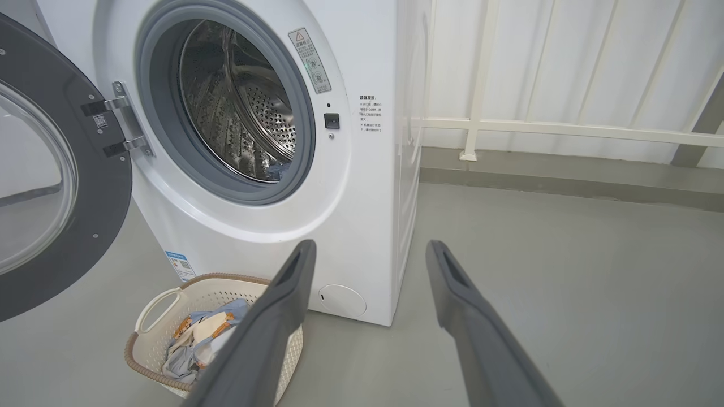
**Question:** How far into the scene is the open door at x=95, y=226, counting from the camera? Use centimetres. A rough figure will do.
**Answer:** Close to 48 cm.

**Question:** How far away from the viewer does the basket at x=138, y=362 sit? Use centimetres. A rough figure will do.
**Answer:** Maybe 47 cm.

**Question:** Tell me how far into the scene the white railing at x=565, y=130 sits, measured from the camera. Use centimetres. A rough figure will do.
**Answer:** It's roughly 103 cm from the lens.

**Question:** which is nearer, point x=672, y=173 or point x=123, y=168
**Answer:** Point x=123, y=168 is nearer the lens.

